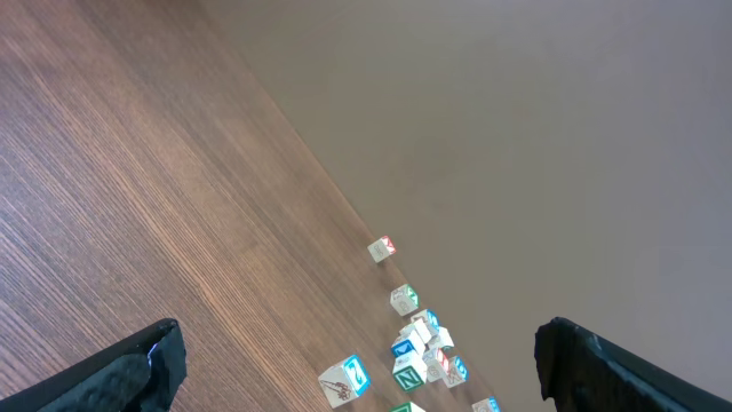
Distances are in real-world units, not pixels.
From point (652, 140) to point (684, 28) it is 14.6 cm.
Measured in 3D, the distance from point (679, 287) to point (196, 394) is 67.5 cm.
Depth comparison of point (341, 239) and point (196, 394): the farther is point (341, 239).
The additional distance from the camera to point (645, 335), beyond point (36, 388), is 53.4 cm.
Point (645, 335) and point (36, 388) sit about 75.6 cm from each other.
Point (652, 140) sits 52.2 cm from the camera.
Looking through the camera, point (684, 28) is about 48.3 cm away.
